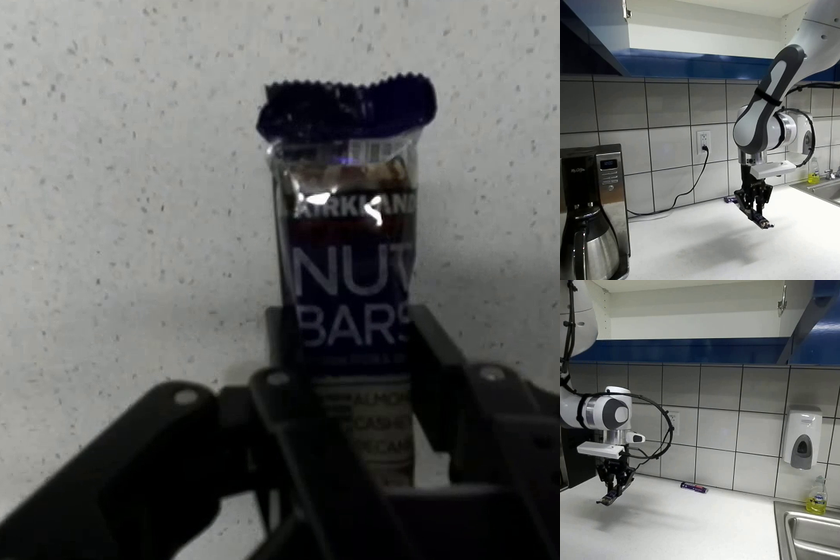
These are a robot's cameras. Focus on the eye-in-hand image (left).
Relative to the camera, the point at (86,278) sits at a depth of 29 cm.
Straight-line distance, the bar @ (354,268) to the point at (37,13): 19 cm.
Seen from the camera, of the bar @ (354,268) and the point at (104,353) the further one is the point at (104,353).
In the real scene, the point at (226,350) and the point at (104,353) are separated by 6 cm, point to point.
In camera coordinates, the point at (37,13) has a depth of 26 cm.
Checking the point at (94,318) against the point at (360,149), the one with less depth is the point at (360,149).
The distance between the lens and the point at (226,350) is 30 cm.
